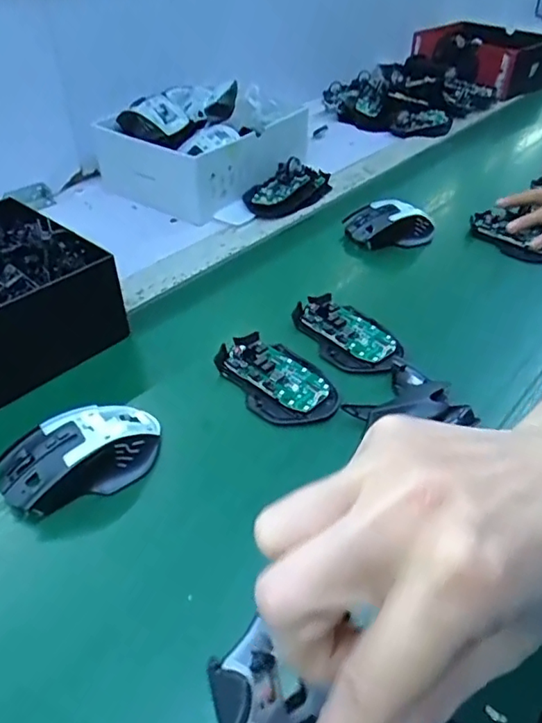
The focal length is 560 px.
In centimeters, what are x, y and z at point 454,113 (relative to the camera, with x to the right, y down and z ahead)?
(33.3, -45.1, 101.0)

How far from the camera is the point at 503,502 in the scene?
0.15 metres

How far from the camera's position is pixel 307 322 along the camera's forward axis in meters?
0.54

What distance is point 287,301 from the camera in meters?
0.67

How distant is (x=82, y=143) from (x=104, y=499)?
0.57 meters

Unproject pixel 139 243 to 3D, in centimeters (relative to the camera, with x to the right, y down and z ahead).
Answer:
(-15.9, -14.2, 67.4)

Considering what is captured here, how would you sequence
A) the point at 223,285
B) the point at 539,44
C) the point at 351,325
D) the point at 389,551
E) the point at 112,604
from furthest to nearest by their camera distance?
the point at 539,44 > the point at 223,285 > the point at 351,325 > the point at 112,604 > the point at 389,551

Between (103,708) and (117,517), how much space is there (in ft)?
0.38

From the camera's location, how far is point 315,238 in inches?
26.69

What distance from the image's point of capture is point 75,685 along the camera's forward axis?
1.150 feet

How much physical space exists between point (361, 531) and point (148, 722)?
29.1cm

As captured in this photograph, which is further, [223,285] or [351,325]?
[223,285]

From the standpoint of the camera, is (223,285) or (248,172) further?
(248,172)

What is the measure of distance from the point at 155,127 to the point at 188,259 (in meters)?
0.19

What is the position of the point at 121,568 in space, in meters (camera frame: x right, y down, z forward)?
(-0.103, 0.144, 0.389)

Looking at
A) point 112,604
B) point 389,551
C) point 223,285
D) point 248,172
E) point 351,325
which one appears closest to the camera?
point 389,551

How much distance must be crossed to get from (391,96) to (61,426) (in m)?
0.88

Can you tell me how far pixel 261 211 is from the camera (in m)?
0.72

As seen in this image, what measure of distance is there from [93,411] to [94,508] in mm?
72

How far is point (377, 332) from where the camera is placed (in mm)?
526

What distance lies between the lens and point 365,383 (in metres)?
0.48

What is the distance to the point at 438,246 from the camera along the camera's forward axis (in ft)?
2.20

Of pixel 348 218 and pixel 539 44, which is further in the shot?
pixel 539 44
